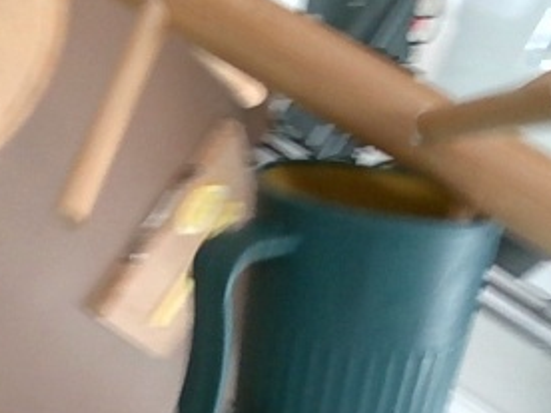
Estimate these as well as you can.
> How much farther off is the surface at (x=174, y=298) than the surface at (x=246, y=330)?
68.6 centimeters
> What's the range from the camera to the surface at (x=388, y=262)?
21.6 centimeters
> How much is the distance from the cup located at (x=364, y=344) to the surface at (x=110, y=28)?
35.0 centimeters
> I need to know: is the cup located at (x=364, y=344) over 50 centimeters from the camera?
No
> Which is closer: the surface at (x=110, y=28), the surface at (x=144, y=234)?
The surface at (x=110, y=28)
